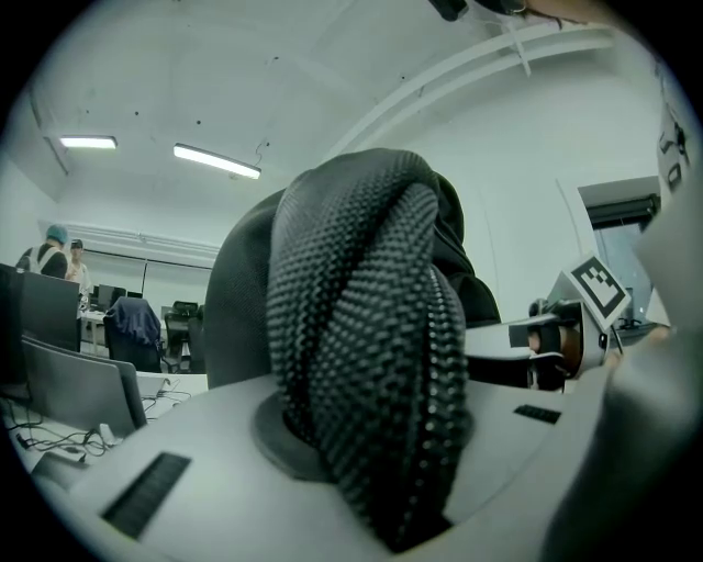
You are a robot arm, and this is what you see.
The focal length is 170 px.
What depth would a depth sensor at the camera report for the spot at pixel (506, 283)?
approx. 721 millimetres
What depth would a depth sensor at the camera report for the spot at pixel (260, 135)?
approx. 1558 millimetres
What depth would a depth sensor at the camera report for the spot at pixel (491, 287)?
approx. 783 millimetres
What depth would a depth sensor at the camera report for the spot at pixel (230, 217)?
approx. 2405 millimetres
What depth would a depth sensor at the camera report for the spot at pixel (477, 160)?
approx. 842 millimetres
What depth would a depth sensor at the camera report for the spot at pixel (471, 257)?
approx. 886 millimetres
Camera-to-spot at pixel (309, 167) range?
approx. 2205 millimetres
